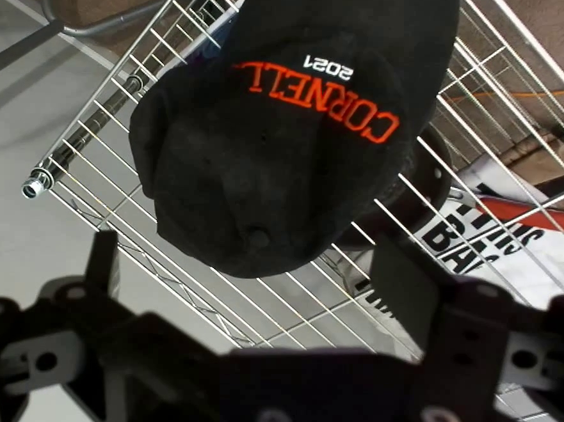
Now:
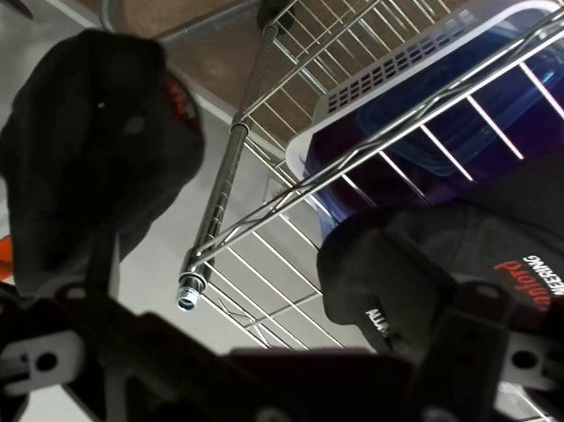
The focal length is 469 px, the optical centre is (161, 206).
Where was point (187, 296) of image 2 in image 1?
[31, 184]
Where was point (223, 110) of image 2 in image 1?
hidden
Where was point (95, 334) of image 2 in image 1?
on the gripper
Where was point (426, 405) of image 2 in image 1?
on the gripper
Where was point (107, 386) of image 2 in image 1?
on the gripper
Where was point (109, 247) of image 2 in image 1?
on the gripper
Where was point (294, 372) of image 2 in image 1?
on the gripper
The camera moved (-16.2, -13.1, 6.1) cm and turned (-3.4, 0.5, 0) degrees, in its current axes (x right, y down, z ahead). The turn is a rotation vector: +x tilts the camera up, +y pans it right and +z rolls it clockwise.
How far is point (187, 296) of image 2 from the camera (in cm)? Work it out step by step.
Match in image 1: (31, 184)
Lens distortion: small
Corrected for the turn = (31, 184) rotated by (3.4, -0.5, 0) degrees = (26, 156)
Disparity in x = 26 - 187 = -161 px
Pixels from centre = 26 - 161 = -135 px
Depth = (focal length * move right - pixels from centre * move ahead) / disparity = (469 * (-16.2) - (-135) * 6.1) / (-161) = (-7597.8 - (-823.5)) / (-161) = -6774.3 / (-161) = 42.1 cm
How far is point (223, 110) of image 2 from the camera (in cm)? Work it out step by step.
Match in image 1: hidden, so can't triangulate
Estimated depth: about 139.4 cm
